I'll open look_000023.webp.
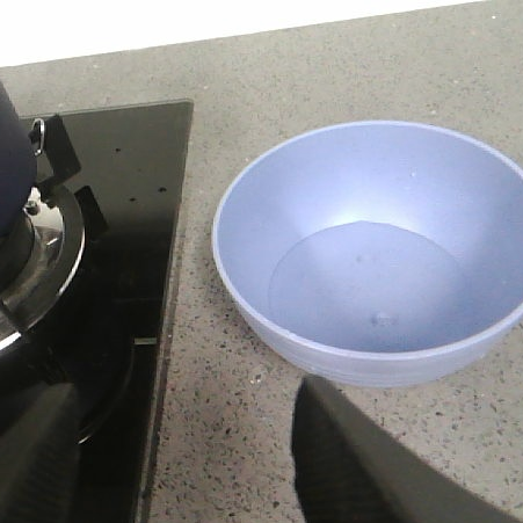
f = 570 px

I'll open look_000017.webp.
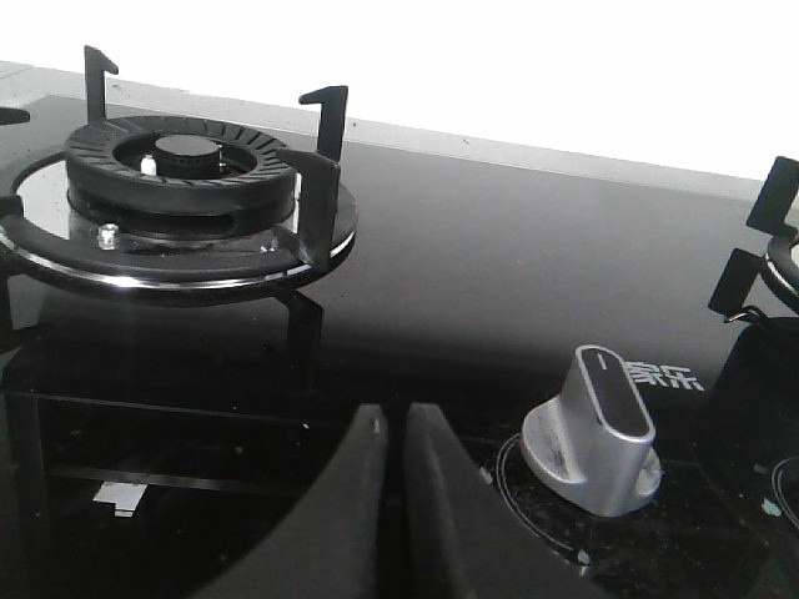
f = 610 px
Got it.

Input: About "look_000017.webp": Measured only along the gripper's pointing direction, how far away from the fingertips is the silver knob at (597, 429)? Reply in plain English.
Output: Along where the gripper points, the separation between its tips and the silver knob at (597, 429) is 43 mm.
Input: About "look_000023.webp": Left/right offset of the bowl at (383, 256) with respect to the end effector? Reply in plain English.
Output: The lateral shift required before the jaws line up with the bowl at (383, 256) is 114 mm right.
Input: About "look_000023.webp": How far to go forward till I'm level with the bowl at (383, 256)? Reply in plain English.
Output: Moving straight along its axis, the tool tip reaches the level of the bowl at (383, 256) after 209 mm.
